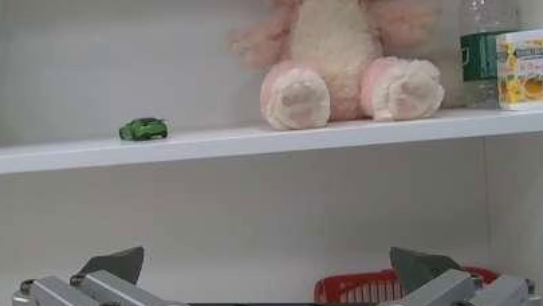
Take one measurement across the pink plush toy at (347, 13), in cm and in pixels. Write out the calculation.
Actual size ≈ 19.9 cm
Edge pixels: (267, 19), (436, 7)
Size in the image = √((436 - 267)² + (19 - 7)²) = 169 px
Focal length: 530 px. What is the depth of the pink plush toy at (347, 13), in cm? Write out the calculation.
Distance = focal length × actual size / size in the image = 530 × 19.9 / 169 = 62.4 cm
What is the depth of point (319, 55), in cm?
60.0
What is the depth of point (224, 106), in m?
0.763
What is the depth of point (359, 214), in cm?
76.0
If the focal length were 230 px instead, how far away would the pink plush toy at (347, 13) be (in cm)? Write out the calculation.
Distance = focal length × actual size / size in the image = 230 × 19.9 / 169 = 27.1 cm
